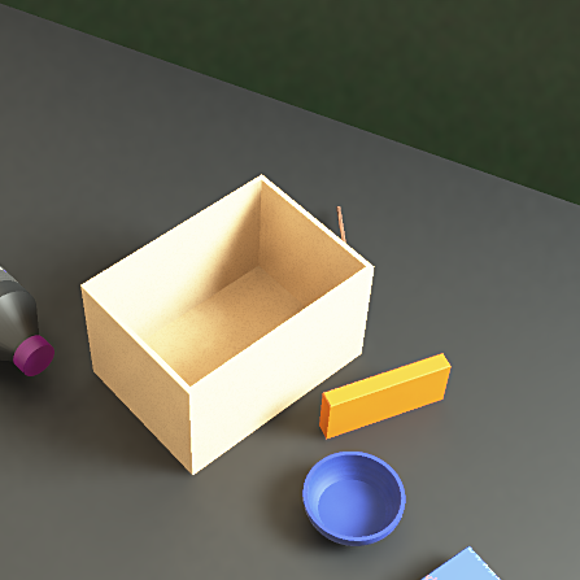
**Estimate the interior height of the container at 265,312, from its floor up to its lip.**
10 cm

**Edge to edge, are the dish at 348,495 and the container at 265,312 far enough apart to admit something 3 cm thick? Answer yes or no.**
yes

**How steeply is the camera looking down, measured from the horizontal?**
50°

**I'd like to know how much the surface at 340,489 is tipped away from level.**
0°

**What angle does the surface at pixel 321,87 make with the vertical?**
0°

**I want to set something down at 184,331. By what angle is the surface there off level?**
0°

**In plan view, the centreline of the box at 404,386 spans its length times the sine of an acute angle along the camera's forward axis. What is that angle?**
24°

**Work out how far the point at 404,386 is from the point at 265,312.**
15 cm

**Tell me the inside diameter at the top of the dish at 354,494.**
7 cm

